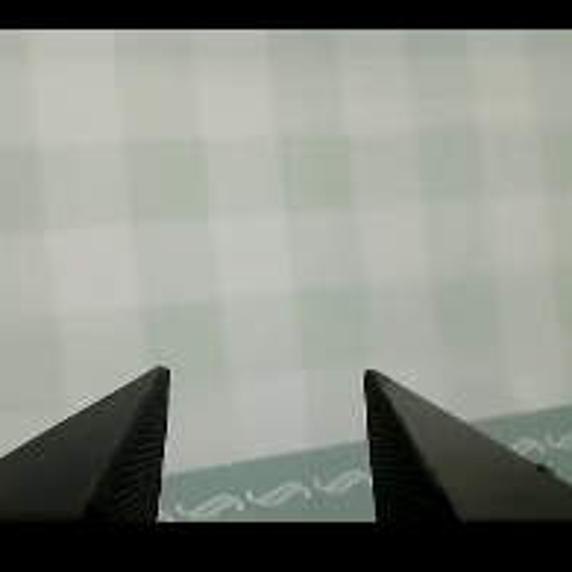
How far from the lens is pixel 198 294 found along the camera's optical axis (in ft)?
1.137

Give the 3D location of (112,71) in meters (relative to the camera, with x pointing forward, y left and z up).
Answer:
(0.339, 0.083, 0.103)

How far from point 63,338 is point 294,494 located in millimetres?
137

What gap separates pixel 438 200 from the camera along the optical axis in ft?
1.271

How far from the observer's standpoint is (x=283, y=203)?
36.1 cm

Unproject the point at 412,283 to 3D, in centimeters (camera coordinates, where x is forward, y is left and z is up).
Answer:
(38.0, -6.8, 0.2)

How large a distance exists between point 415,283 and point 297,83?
0.402 ft

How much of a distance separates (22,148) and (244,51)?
4.74 inches

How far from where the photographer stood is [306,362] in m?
0.361

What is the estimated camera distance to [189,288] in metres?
0.345

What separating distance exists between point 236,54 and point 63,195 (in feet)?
0.369

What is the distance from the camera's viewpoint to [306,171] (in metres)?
0.366

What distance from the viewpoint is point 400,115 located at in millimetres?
383

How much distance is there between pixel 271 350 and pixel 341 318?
41 millimetres

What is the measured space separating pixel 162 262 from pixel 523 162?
0.214 m

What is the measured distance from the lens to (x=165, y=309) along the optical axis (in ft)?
1.121

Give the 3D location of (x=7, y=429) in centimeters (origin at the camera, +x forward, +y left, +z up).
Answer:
(31.8, 12.6, -6.5)

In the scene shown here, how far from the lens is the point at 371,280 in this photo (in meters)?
0.374
